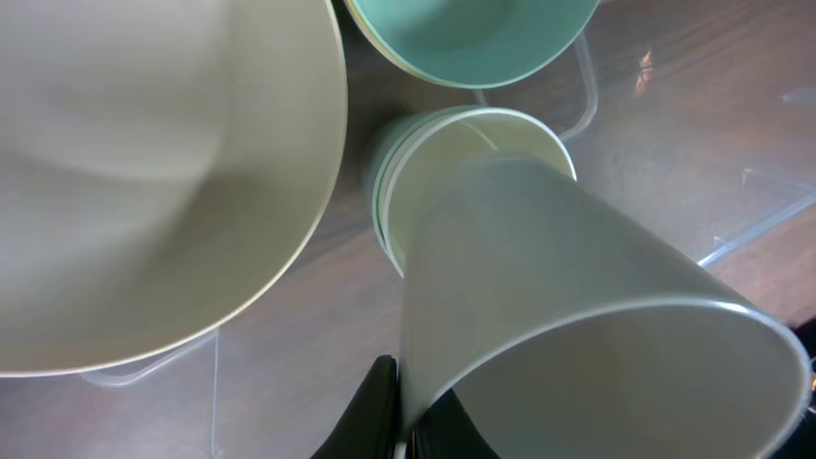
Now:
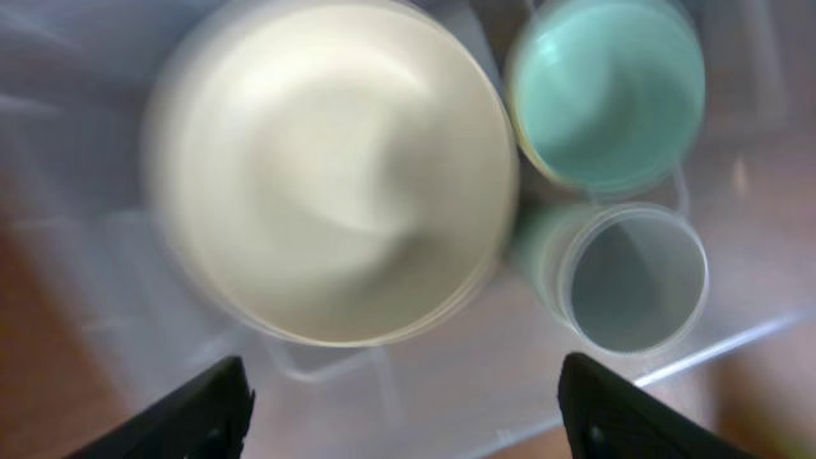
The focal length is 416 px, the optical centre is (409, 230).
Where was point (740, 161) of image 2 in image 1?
[649, 47]
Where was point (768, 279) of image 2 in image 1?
[673, 184]
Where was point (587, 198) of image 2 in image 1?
[472, 97]
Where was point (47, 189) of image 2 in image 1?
out of view
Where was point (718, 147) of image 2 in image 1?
[626, 24]
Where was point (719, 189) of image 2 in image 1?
[626, 80]
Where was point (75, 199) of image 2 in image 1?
out of view
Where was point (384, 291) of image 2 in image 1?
[184, 262]
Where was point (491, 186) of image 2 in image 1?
[317, 93]
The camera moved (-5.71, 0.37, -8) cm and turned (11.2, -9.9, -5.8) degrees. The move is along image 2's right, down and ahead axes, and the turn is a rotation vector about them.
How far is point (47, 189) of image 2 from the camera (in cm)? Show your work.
Match in image 1: out of view, so can't triangulate
Estimated depth ≈ 19.3 cm
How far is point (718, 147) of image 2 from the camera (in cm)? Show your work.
Match in image 1: (626, 24)
Lens distortion: small
With the camera's turn undone = (626, 24) rotated by (-11.2, 9.9, 5.8) degrees = (724, 127)
Disparity in y = 127 − 147 = -20 px
Pixels from centre = 127 − 230 = -103 px
Depth = (focal length × move down − pixels from centre × move ahead) ÷ disparity = (416 × 0.37 − (-103) × (-8)) ÷ (-20) = (153.92 − 824) ÷ (-20) = -670.08 ÷ (-20) = 33.5 cm
